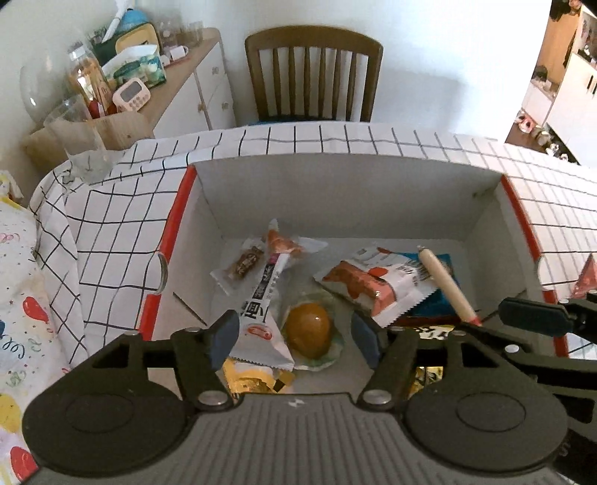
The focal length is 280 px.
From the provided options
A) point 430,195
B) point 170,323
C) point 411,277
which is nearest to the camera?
point 170,323

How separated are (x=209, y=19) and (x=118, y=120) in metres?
0.61

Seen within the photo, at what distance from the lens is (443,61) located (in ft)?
2.45

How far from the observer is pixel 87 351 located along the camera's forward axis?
219mm

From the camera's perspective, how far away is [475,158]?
34.9 centimetres

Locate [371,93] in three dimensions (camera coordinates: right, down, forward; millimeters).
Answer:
(243, -497, 772)

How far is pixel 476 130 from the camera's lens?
3.237 feet

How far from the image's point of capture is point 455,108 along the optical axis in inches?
35.81

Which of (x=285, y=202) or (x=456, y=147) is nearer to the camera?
(x=285, y=202)

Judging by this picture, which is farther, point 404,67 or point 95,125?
point 404,67

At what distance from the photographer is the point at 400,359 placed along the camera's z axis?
73 millimetres

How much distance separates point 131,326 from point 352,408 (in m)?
0.26

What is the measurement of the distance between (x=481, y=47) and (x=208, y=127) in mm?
1019

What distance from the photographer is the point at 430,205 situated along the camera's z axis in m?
0.23

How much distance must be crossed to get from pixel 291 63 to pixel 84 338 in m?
0.94

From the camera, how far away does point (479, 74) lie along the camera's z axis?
2.479ft

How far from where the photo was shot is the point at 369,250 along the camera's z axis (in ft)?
0.82

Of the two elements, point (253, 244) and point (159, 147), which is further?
point (159, 147)

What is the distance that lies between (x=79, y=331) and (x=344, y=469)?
1.040 feet

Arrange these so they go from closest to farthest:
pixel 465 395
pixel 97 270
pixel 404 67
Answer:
pixel 465 395 < pixel 97 270 < pixel 404 67

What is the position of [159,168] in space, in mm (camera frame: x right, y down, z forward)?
(-194, -115, 355)

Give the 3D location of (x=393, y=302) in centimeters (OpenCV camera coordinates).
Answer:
(7.0, 3.9, 18.9)

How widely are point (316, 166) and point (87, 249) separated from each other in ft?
1.00
